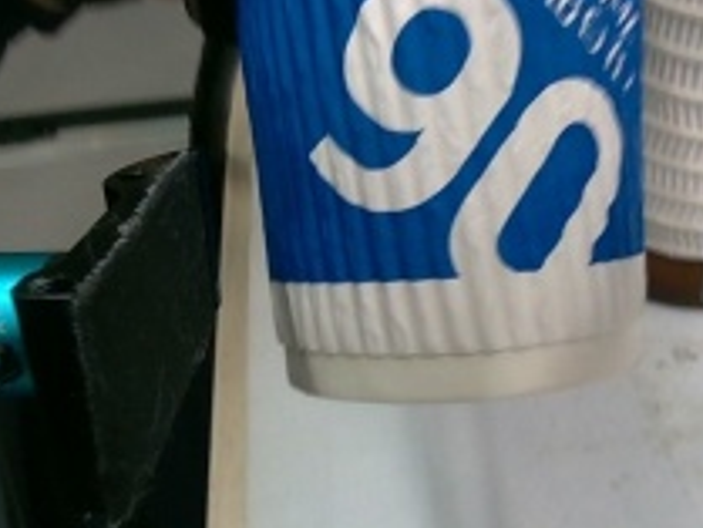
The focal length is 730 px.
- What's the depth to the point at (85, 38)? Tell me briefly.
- Approximately 1.922 m.
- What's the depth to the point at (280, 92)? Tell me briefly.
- Approximately 0.102 m.
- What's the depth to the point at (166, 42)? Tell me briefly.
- Approximately 1.861 m.
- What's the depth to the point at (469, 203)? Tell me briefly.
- Approximately 0.094 m.
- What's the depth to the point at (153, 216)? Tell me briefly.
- Approximately 0.091 m.
